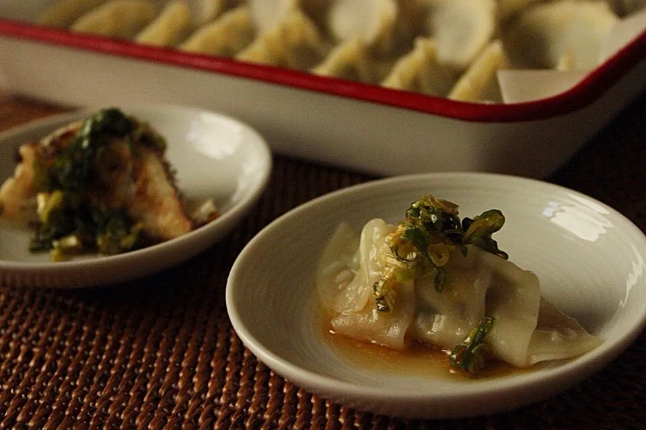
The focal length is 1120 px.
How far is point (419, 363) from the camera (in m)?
0.271
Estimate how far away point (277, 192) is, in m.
0.377
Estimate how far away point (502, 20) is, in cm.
41.5
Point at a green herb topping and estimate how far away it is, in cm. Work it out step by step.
Position in the image: (83, 175)
Edges: (58, 260), (119, 109)
Size in pixels = √((119 - 58)² + (260 - 109)²) = 163 px
Real size ≈ 5.2 cm
Depth = focal length × real size / size in pixels = 1120 × 5.2 / 163 = 35.7 cm
